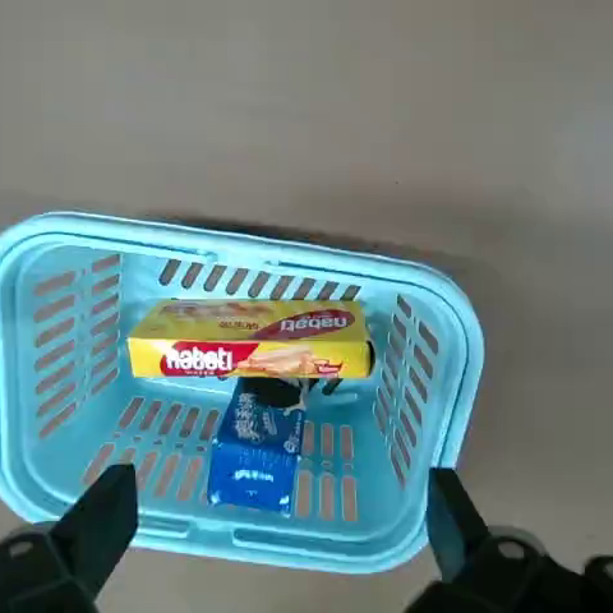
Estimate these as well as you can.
Q1. If I jog the gripper right, will it be heading toward the blue basket at pixel x=67, y=281?
A1. nope

Q2. If the robot picked up the blue basket at pixel x=67, y=281, which horizontal direction would it need to carry it to reach the yellow box at pixel x=310, y=339?
A2. right

Q3. Would a person carrying the blue cookie packet over to the blue basket at pixel x=67, y=281 have to move it toward the right or the left side of the photo?
A3. left

